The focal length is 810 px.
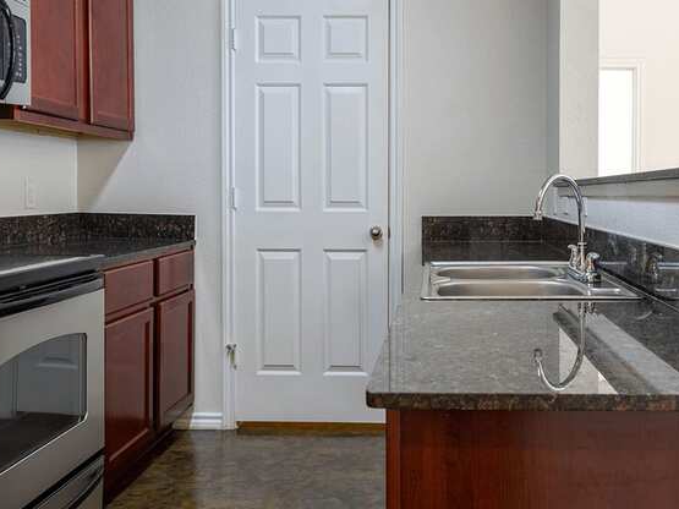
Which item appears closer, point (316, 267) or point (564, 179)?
point (564, 179)

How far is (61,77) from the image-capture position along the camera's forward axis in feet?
9.76

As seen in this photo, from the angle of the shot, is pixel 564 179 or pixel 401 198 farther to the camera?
pixel 401 198

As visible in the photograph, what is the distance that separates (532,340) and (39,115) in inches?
82.2

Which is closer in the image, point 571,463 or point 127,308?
point 571,463

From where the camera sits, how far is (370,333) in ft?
12.2

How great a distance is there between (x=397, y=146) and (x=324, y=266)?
64 centimetres

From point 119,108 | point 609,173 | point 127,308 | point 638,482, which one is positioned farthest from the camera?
point 609,173

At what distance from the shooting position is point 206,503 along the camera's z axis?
2834 mm

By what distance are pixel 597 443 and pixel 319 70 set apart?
9.31 feet

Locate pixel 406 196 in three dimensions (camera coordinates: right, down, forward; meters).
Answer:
(0.31, -0.27, 3.72)

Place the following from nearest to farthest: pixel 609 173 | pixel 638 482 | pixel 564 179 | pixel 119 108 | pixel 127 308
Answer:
pixel 638 482, pixel 564 179, pixel 127 308, pixel 119 108, pixel 609 173

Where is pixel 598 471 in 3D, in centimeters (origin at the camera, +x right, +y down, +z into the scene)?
(35, 30, 110)

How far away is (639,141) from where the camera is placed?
200 inches

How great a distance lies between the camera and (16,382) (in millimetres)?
2006

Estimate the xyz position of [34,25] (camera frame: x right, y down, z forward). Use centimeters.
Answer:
(-104, -78, 275)

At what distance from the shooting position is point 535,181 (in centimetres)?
368

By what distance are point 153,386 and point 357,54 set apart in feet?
5.64

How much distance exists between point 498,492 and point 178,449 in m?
2.55

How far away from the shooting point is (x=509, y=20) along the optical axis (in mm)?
3652

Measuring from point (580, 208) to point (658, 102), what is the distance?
3195 millimetres

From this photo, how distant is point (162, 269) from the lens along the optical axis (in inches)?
128

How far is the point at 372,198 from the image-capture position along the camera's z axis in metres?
3.71
